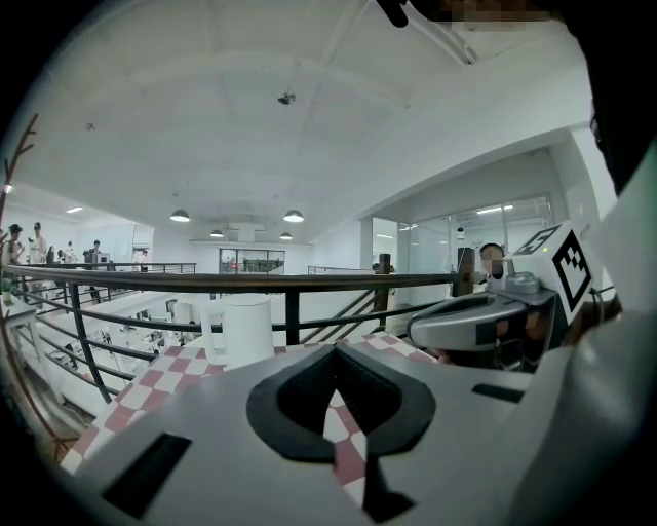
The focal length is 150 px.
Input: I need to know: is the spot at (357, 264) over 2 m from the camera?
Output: yes
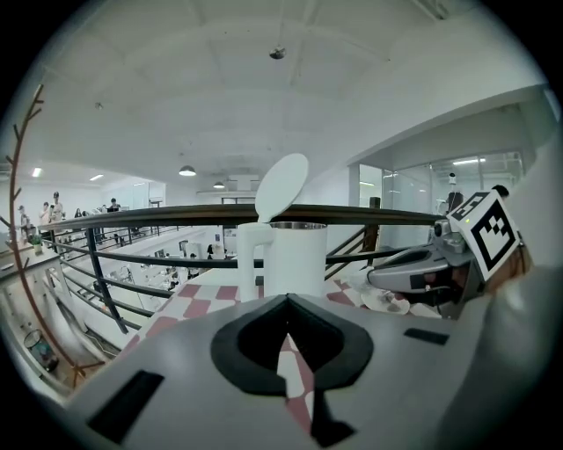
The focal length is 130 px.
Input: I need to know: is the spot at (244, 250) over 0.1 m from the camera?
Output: yes
